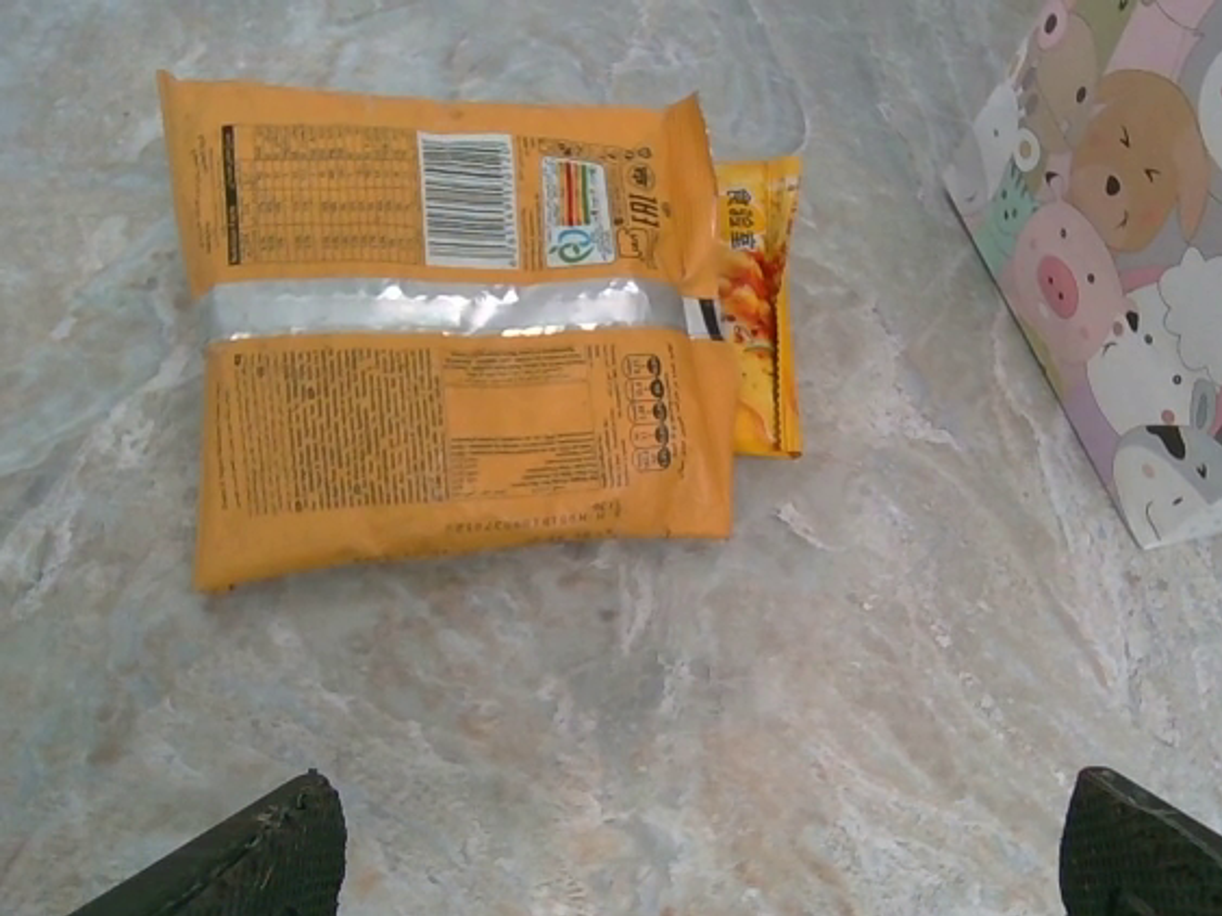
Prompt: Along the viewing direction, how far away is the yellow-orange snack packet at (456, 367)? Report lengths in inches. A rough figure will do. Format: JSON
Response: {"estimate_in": 10}

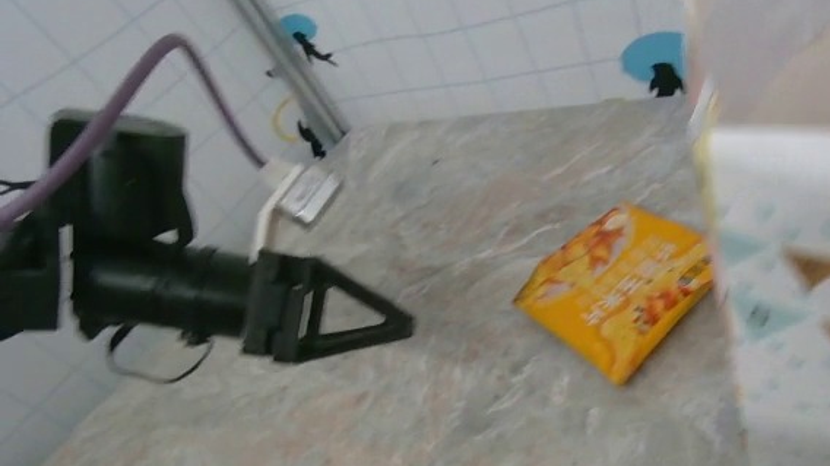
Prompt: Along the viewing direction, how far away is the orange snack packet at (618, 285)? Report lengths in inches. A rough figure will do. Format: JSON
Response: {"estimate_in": 17}

